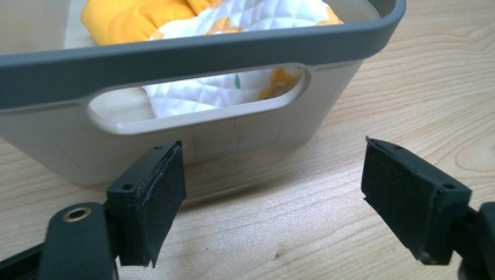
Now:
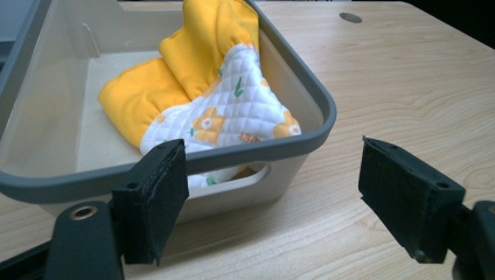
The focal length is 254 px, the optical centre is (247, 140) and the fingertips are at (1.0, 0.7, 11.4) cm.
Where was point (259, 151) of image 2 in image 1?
[298, 43]
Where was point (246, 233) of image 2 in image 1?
[271, 178]
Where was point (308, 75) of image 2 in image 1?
out of view
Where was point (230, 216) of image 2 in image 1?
[250, 158]
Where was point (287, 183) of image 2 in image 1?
[323, 115]
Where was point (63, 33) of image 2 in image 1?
out of view
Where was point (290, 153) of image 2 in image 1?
[339, 54]
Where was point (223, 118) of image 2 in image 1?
[239, 29]
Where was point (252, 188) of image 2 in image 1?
[281, 114]
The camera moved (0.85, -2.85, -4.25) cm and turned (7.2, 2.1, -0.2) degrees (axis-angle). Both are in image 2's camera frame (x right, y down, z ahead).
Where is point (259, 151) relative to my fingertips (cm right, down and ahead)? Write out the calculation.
Match in image 1: (298, 43)
Lens distortion: small
Without the rotation = (298, 43) rotated by (-7.2, -2.1, 0.2) degrees = (287, 79)
Shift in y = 79 - 151 = -72 px
Pixels from centre = 79 - 140 = -61 px
Depth = (focal length · move down - pixels from centre · move ahead) / shift = (254 · (-2.85) - (-61) · (-4.25)) / (-72) = (-723.9 - 259.25) / (-72) = -983.15 / (-72) = 13.7 cm
Right of the camera = (x - centre x) · depth / focal length = (259 - 247) · 13.7 / 254 = 0.6 cm
Down from the camera = (y - centre y) · depth / focal length = (151 - 140) · 13.7 / 254 = 0.6 cm
Offset = (right, down, depth) - fingertips = (0.6, 0.6, 13.7) - (1.0, 0.7, 11.4) = (-0.4, -0.1, 2.3) cm
If I closed now, would that point be between the fingertips? no
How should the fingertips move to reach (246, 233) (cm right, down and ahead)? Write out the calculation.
Match in image 1: (271, 178)
Lens distortion: small
Without the rotation = (271, 178) rotated by (-7.2, -2.1, 0.2) degrees = (262, 211)
Shift in y = 211 - 233 = -22 px
Pixels from centre = 211 - 140 = 71 px
Depth = (focal length · move down - pixels from centre · move ahead) / shift = (254 · (-2.85) - 71 · (-4.25)) / (-22) = (-723.9 - (-301.75)) / (-22) = -422.15 / (-22) = 19.2 cm
Right of the camera = (x - centre x) · depth / focal length = (246 - 247) · 19.2 / 254 = -0.1 cm
Down from the camera = (y - centre y) · depth / focal length = (233 - 140) · 19.2 / 254 = 7.0 cm
Offset = (right, down, depth) - fingertips = (-0.1, 7.0, 19.2) - (1.0, 0.7, 11.4) = (-1.1, 6.3, 7.8) cm
If I closed now, would that point be between the fingertips? no
